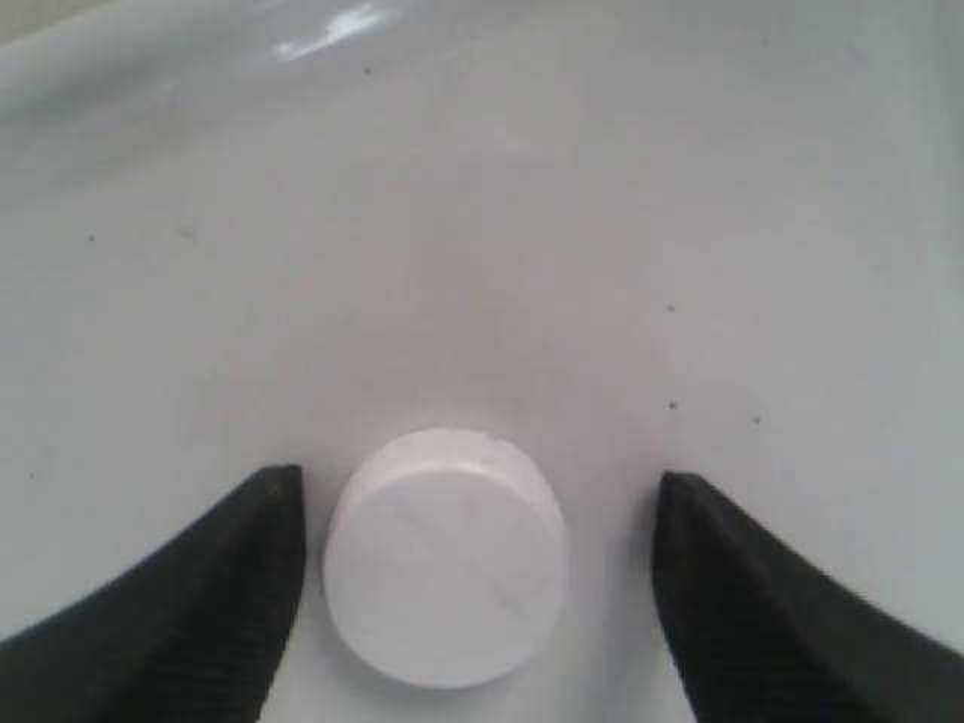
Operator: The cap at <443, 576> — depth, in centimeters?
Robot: approximately 11.0 cm
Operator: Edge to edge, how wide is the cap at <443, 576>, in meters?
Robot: approximately 0.036 m
